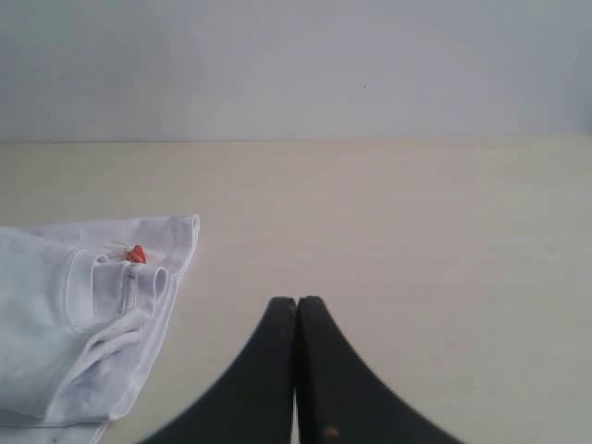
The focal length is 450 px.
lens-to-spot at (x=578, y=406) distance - 294 mm
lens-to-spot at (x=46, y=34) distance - 577 mm
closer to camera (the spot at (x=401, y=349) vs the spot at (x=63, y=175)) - the spot at (x=401, y=349)
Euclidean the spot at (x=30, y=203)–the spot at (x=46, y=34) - 218 mm
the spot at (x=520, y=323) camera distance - 354 mm
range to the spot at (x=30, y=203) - 523 mm
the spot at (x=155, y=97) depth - 624 mm
